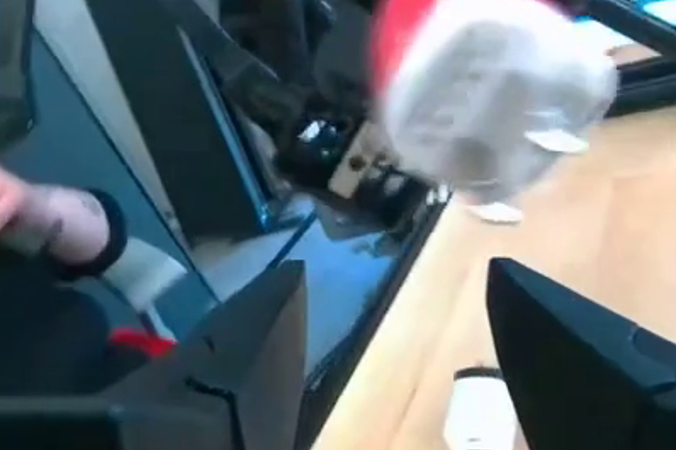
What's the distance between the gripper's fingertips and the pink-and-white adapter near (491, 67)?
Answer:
0.048 m.
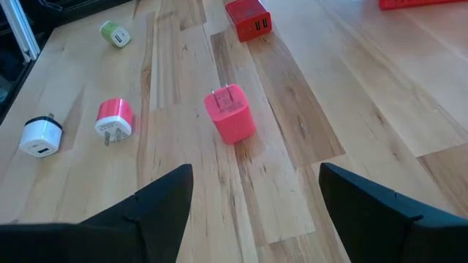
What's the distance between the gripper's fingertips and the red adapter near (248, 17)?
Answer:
0.240 m.
